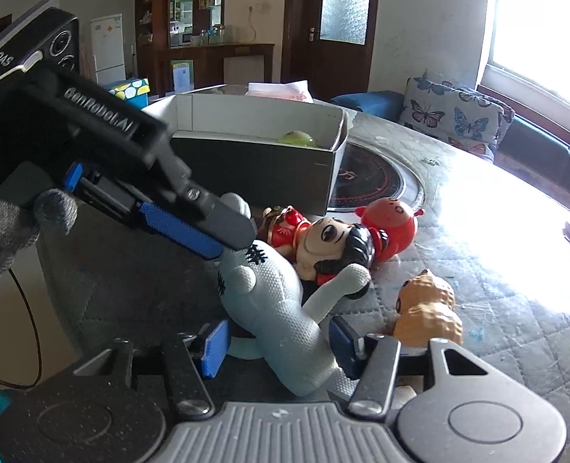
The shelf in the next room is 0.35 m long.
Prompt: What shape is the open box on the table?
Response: The open box is rectangular.

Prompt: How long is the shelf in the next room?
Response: 0.35 m

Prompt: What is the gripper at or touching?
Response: A white soft-looking toy

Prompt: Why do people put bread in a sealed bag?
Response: A sealed bag keeps the bread from drying out too quickly.

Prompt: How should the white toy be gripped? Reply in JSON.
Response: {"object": "white toy", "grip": "gentle", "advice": "close slowly around the body and avoid pulling on its thin limbs"}

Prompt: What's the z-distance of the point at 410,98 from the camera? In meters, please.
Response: 1.506 m

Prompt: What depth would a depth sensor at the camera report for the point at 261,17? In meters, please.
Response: 2.232 m

